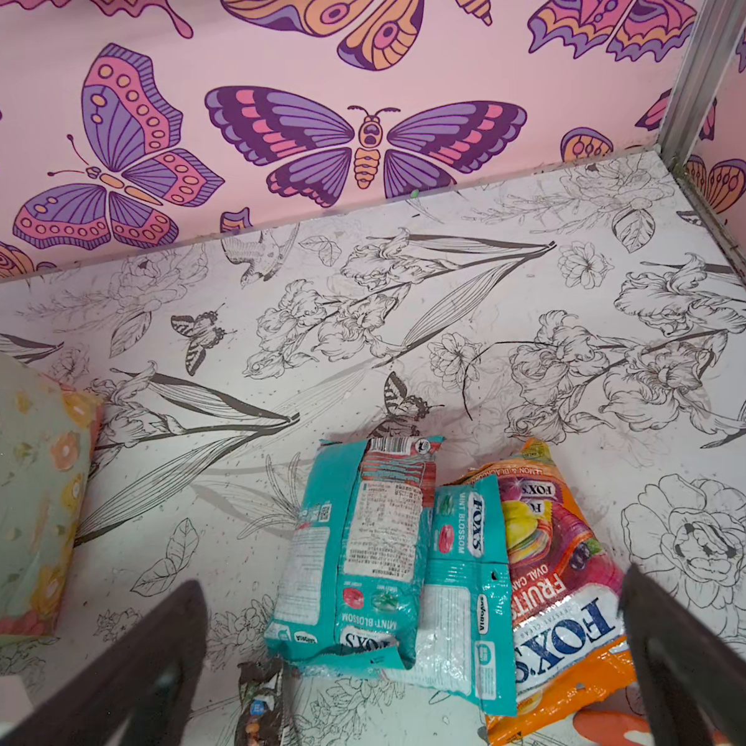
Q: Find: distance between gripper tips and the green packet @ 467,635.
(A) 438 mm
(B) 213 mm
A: (B)
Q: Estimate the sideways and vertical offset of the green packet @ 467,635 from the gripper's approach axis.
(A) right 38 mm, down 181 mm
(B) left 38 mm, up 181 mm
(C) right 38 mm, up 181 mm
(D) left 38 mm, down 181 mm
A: (A)
